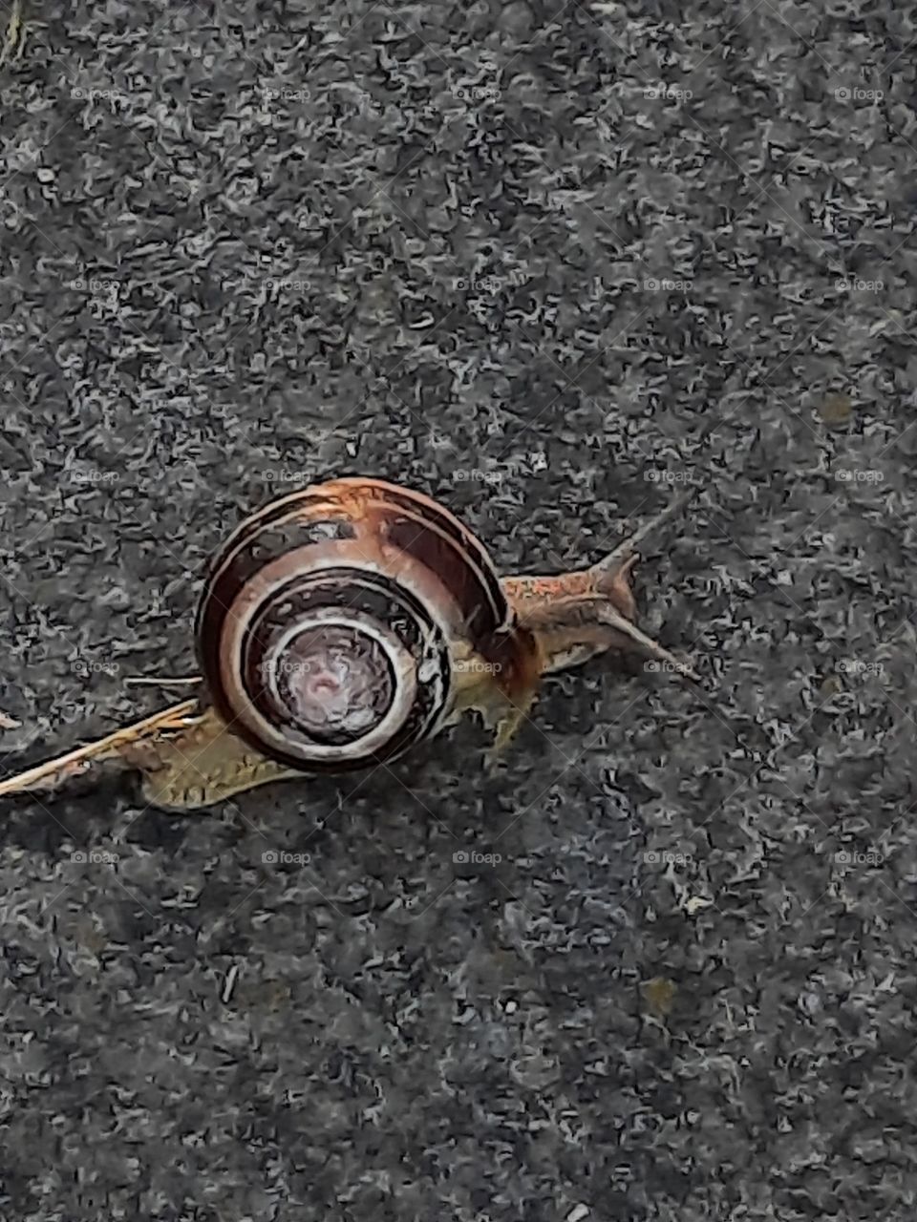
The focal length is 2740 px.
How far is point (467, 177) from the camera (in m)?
0.20
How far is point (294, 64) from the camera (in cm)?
19.9
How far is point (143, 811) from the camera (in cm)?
19.7
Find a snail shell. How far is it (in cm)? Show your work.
Position in the image: (352, 624)
Endpoints: (199, 651), (504, 598)
Size in pixels = √((504 − 199)² + (651 − 598)²) = 310 px
Physical size ≈ 2.1 cm
Distance from the camera = focal length × physical size ÷ size in pixels = 2740 × 2.1 ÷ 310 = 18.6 cm
